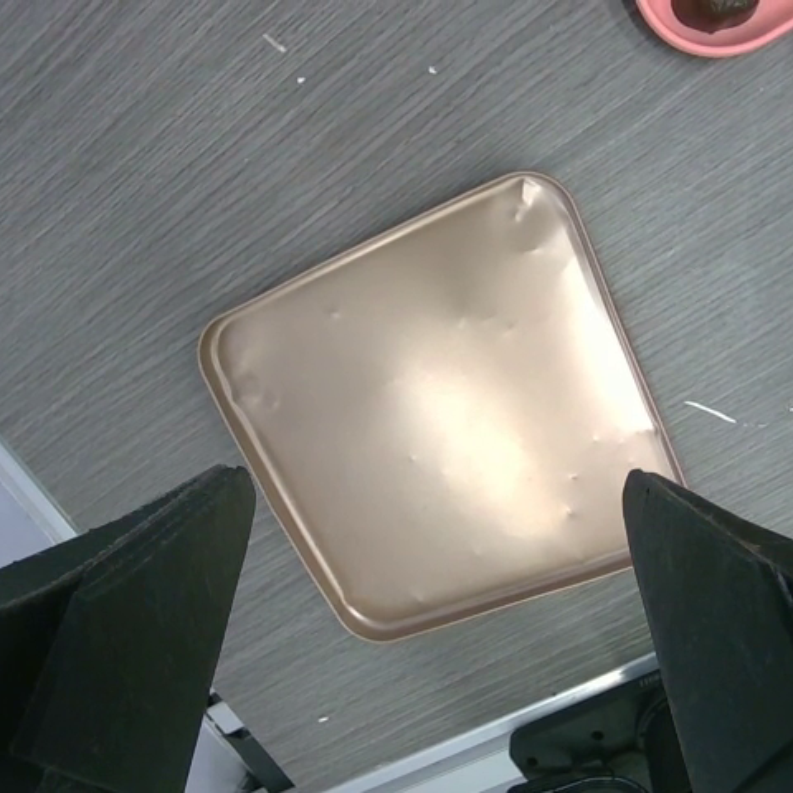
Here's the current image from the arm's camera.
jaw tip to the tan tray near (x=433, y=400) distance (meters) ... 0.15
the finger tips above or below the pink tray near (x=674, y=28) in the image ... below
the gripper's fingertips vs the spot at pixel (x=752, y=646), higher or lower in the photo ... higher
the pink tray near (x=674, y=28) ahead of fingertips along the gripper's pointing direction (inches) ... 7
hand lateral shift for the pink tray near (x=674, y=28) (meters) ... right by 0.09
